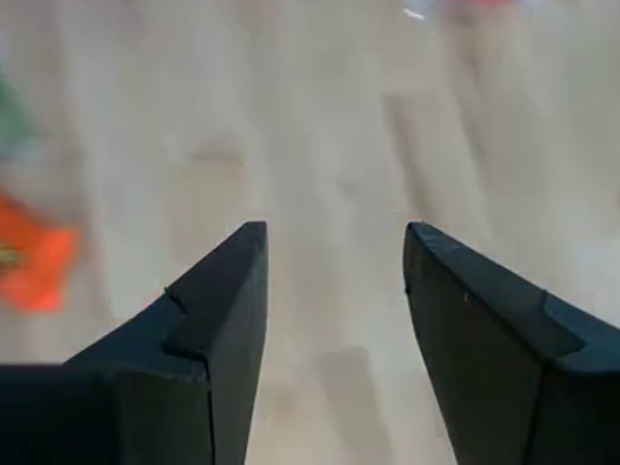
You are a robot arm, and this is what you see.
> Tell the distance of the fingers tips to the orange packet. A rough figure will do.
241 millimetres
